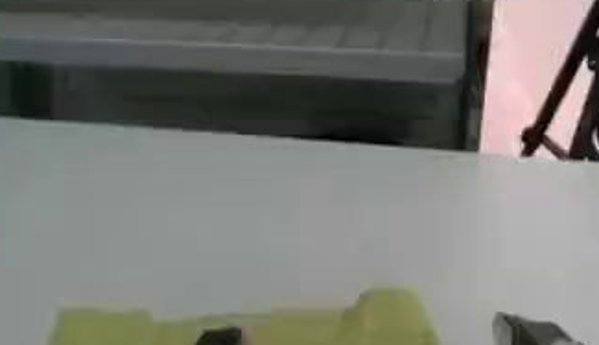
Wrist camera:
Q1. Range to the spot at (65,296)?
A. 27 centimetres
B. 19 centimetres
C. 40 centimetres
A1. A

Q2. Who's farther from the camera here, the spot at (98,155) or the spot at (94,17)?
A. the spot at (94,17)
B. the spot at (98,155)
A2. A

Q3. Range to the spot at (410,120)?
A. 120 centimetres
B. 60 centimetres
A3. A

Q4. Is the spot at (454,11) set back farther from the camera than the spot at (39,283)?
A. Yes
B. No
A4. A

